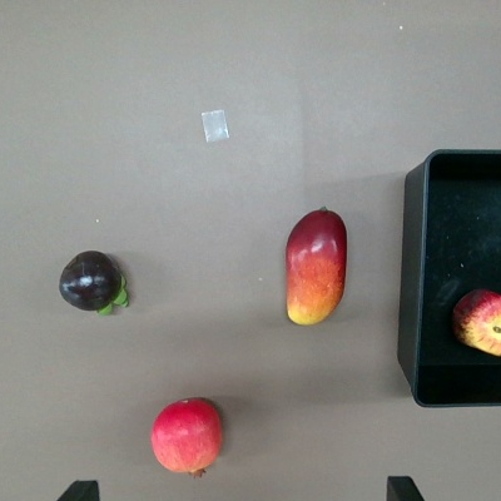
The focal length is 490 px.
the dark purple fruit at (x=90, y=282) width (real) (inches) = 2.5
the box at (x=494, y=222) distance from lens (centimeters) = 53.5
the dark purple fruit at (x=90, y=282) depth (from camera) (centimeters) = 48.9
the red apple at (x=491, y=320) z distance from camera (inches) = 19.3
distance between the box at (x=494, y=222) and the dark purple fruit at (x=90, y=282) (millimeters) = 437
